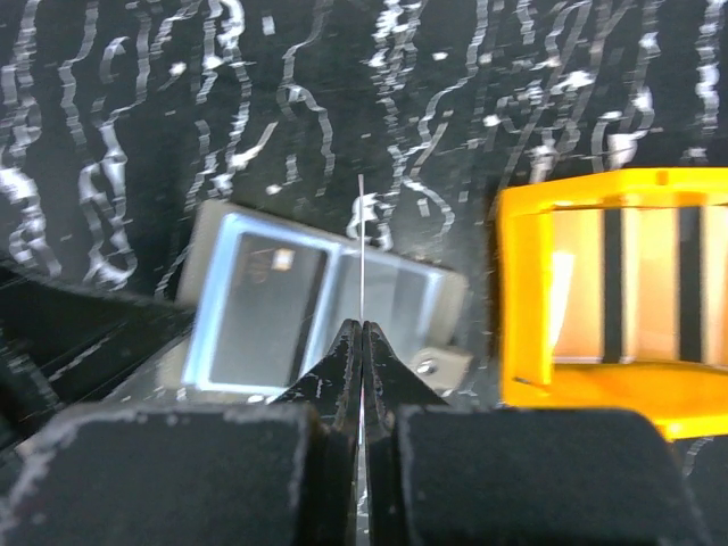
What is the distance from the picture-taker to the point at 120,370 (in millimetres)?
207

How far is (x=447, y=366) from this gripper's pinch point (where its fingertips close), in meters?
0.103

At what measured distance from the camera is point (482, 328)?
0.275 meters

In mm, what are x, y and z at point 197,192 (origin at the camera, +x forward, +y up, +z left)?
(269, 52, 104)

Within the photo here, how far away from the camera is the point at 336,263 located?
0.265 metres

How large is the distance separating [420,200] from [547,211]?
75mm

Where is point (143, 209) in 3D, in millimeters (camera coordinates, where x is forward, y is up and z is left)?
(270, 42, 137)

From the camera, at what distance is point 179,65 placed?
262mm

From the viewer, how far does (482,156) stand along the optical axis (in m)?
0.266

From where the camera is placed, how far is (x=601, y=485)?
3.1 centimetres

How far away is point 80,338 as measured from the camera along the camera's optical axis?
0.634 feet

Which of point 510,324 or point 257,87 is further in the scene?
point 257,87

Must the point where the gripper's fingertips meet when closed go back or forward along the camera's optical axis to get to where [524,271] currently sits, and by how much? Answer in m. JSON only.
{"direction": "forward", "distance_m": 0.085}

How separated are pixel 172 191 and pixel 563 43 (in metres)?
0.249

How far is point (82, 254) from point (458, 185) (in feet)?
0.770

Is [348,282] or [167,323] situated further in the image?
[348,282]

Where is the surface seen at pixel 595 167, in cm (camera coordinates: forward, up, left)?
(26.6, 6.6, -13.7)

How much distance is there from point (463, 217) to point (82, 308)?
0.670 ft

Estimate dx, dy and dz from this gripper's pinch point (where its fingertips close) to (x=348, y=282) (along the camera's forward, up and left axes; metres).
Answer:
(0.119, 0.017, 0.010)

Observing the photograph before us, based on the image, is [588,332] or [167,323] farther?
[588,332]

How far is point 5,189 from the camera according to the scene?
269mm

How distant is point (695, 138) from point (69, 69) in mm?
377

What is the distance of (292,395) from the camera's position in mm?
89

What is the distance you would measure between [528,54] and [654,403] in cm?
20.8

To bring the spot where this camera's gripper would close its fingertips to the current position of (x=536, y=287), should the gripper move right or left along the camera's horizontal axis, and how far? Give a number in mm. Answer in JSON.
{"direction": "right", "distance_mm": 89}
